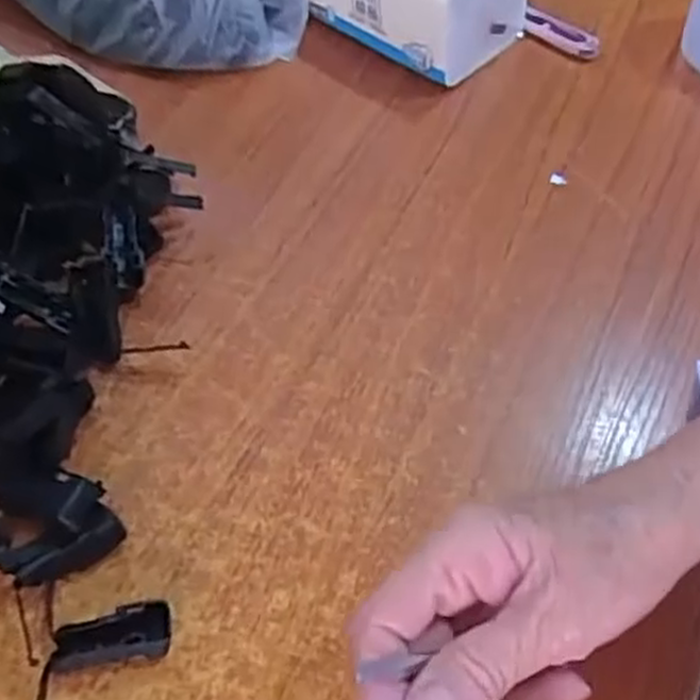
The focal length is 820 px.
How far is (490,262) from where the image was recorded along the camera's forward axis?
1.514 ft

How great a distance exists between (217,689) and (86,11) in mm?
442

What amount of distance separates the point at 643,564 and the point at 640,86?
1.275ft

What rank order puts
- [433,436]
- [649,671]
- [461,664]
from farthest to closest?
[433,436]
[649,671]
[461,664]

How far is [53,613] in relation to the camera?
1.193 ft

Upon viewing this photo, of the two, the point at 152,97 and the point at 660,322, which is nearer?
the point at 660,322

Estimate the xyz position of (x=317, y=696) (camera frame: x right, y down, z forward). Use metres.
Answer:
(-0.012, 0.142, 0.333)

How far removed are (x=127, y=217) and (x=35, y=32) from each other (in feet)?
0.687

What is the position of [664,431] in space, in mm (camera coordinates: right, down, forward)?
(157, 41, 389)

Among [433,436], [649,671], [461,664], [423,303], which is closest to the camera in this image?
[461,664]

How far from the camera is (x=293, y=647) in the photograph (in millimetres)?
346

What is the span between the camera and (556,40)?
22.06 inches

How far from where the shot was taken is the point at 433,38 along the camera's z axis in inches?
20.12

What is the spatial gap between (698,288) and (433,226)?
6.10 inches

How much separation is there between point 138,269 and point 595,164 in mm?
275

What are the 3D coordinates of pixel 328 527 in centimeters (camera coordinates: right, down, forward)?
(-0.9, 8.1, 37.5)

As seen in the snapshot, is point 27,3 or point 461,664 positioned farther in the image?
point 27,3

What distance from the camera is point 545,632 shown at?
238 millimetres

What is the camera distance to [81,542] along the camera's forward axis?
35.9 centimetres

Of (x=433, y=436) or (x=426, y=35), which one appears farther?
(x=426, y=35)

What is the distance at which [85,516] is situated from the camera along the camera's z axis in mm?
360

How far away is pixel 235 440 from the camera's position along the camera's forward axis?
1.327 ft

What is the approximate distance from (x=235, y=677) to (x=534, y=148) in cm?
35.1
